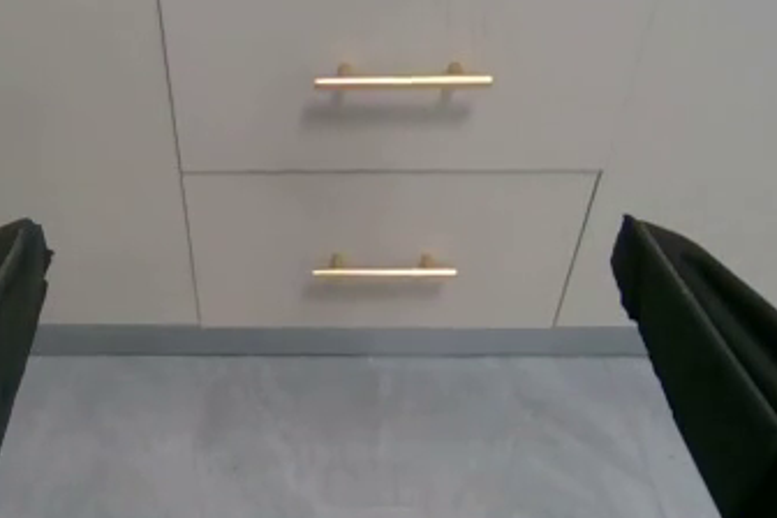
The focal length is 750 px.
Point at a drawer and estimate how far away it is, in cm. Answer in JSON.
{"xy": [491, 223], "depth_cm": 73.2}
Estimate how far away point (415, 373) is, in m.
0.904
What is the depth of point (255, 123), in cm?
67.1
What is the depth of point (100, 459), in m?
0.849
